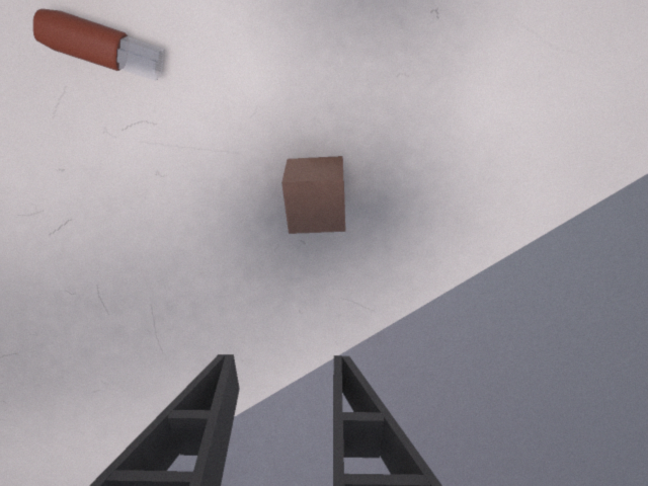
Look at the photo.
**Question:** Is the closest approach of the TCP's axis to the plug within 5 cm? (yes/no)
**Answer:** no

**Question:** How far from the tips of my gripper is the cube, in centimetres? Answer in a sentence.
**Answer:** The gap is 10.5 cm.

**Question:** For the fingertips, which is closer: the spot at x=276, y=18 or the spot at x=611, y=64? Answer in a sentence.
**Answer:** That's the spot at x=276, y=18.

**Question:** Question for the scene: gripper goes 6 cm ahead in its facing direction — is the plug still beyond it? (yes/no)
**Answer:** yes

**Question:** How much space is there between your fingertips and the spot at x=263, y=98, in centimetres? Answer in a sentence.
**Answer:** The gap is 13.4 cm.

